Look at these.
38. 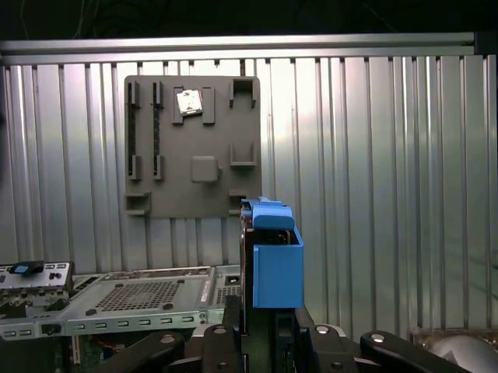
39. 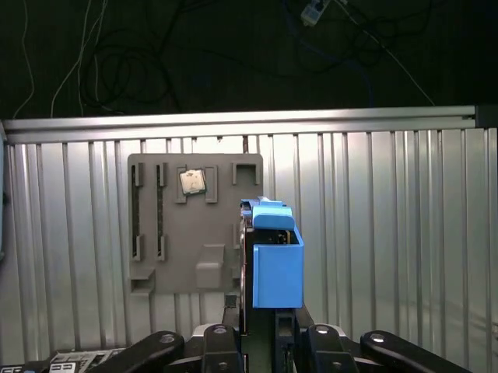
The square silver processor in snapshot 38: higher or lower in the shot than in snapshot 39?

Higher

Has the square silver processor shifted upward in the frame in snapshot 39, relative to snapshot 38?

No

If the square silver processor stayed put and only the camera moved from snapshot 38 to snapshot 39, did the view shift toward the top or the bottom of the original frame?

The top

